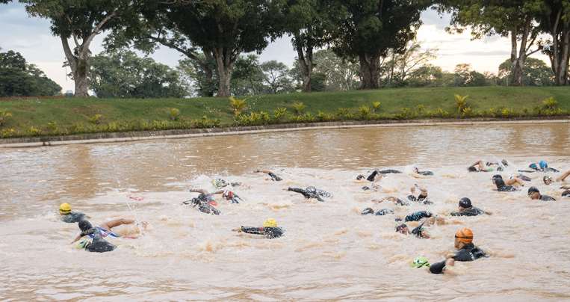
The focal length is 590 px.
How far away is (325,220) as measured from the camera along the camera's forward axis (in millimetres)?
11570

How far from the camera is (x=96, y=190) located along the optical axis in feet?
49.5

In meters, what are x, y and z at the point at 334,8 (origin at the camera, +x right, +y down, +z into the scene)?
(4.10, -11.84, 49.09)

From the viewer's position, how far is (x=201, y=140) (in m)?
29.8

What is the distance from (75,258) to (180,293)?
8.58 feet

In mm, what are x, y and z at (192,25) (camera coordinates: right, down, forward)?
(-7346, -9923, 46781)

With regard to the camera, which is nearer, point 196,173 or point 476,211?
point 476,211

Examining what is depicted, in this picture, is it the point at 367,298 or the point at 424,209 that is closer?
the point at 367,298

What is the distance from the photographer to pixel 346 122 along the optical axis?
36000mm

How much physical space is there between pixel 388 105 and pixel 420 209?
29.7 metres

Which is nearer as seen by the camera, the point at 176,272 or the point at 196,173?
the point at 176,272

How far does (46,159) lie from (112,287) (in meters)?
16.1

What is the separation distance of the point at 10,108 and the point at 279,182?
2417 centimetres

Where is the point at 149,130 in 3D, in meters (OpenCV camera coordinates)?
(-7.38, -1.11, 32.00)

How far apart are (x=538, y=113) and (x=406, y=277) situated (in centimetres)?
3140

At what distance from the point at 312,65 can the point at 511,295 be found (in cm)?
4858

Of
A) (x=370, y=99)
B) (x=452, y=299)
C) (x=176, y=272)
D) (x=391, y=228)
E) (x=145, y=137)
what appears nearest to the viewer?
(x=452, y=299)

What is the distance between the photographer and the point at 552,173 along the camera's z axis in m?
16.2

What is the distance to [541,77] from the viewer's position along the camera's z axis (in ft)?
261

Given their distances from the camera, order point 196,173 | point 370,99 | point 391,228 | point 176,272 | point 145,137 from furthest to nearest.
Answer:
1. point 370,99
2. point 145,137
3. point 196,173
4. point 391,228
5. point 176,272

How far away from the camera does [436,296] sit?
721 centimetres

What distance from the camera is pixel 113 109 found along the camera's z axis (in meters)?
36.8

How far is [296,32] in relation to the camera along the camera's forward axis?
4650cm
